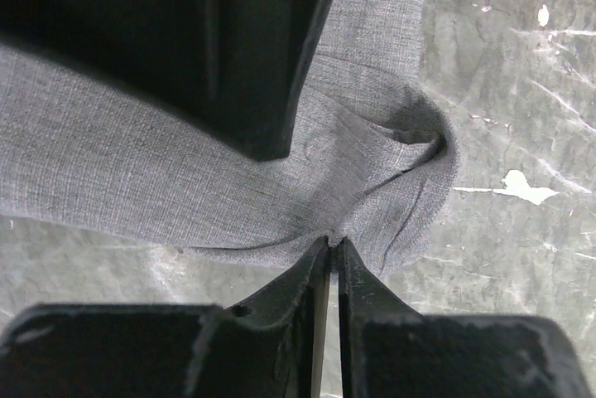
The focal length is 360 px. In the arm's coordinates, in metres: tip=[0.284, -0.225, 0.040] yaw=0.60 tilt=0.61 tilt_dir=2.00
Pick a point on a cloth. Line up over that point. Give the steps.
Cloth: pixel (111, 169)
Going straight down, the gripper lands at: (328, 218)
Error right in the picture ≈ -0.082 m
Error up in the picture ≈ 0.032 m
Picture right, in the arm's axes = (cos(yaw), sin(yaw)) = (cos(0.60), sin(0.60)) = (0.825, 0.565)
Picture up, in the arm's axes = (-sin(yaw), cos(yaw)) = (-0.565, 0.825)
Move = error right * picture right + error up * picture up = -0.082 * (0.825, 0.565) + 0.032 * (-0.565, 0.825) = (-0.086, -0.020) m
Goal = tip + move = (0.284, -0.225) + (-0.086, -0.020) = (0.198, -0.245) m
Distance to move = sqrt((-0.086)^2 + (-0.020)^2) = 0.088 m
Already lined up (within 0.02 m)? 0.088 >= 0.02, so no
